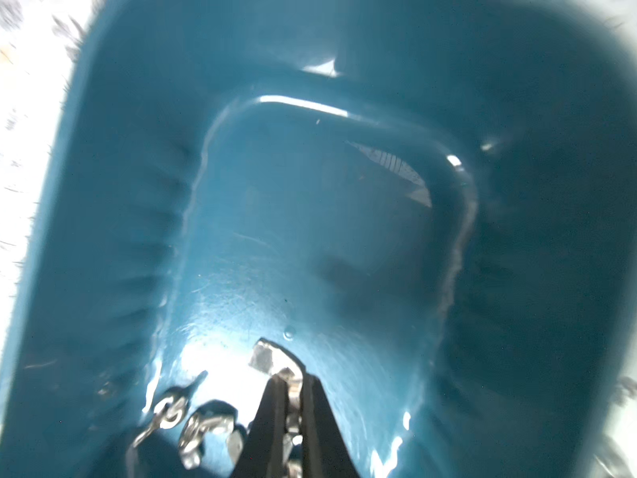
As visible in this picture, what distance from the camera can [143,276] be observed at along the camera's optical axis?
0.12 meters

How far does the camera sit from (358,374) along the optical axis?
0.14 m

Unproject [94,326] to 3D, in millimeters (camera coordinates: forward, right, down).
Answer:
(99, -90, 33)

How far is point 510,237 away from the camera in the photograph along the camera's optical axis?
112 millimetres

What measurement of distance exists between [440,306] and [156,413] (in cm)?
15.3

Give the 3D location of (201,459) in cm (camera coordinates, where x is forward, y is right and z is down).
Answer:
(13.6, -6.2, 10.9)

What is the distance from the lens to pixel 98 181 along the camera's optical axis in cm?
8.5

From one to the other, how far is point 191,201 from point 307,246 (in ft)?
0.21

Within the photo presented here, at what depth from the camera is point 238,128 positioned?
0.439ft

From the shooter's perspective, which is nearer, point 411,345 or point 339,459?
point 339,459

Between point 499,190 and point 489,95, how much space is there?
0.115 ft

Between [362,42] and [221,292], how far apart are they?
0.12m

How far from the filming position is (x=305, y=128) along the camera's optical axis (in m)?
0.13

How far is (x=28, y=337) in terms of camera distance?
75 mm

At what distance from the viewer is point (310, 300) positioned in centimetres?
13.5

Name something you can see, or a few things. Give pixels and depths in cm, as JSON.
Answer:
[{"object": "box", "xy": [100, 207], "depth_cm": 8.8}, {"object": "wing nut", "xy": [270, 357], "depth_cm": 10.5}]

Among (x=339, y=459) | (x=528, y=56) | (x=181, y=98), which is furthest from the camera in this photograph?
(x=181, y=98)

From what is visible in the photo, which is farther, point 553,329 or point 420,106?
point 420,106
